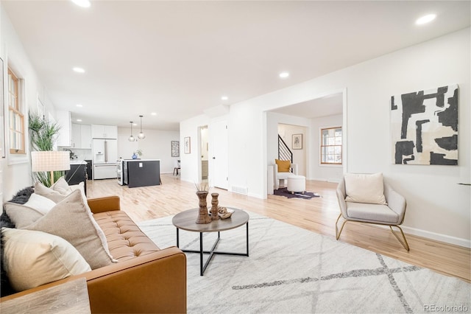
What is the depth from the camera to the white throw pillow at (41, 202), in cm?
150.7
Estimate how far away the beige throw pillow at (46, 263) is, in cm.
83.6
